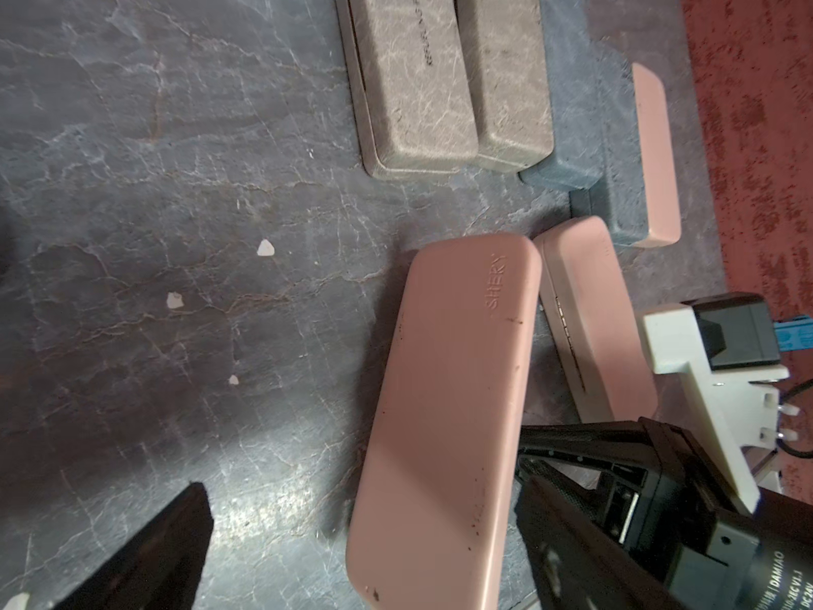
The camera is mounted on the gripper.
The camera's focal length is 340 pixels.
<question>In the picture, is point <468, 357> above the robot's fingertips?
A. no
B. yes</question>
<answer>B. yes</answer>
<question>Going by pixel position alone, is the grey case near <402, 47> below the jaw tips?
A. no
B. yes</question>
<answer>A. no</answer>
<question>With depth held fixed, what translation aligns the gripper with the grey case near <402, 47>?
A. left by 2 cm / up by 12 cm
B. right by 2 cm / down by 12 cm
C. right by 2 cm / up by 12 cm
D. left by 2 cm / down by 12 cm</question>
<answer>C. right by 2 cm / up by 12 cm</answer>
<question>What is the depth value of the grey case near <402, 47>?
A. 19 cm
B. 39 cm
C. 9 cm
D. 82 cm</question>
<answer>A. 19 cm</answer>
